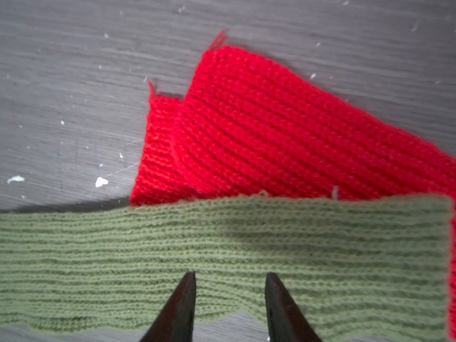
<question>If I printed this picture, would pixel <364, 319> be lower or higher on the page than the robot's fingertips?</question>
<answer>lower</answer>
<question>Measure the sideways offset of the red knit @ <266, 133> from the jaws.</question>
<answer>0.018 m right</answer>
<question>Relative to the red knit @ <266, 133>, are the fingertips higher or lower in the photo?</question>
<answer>lower</answer>
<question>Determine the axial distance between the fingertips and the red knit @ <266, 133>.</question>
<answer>~0.057 m</answer>
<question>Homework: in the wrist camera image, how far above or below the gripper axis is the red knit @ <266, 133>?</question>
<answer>0.053 m up</answer>
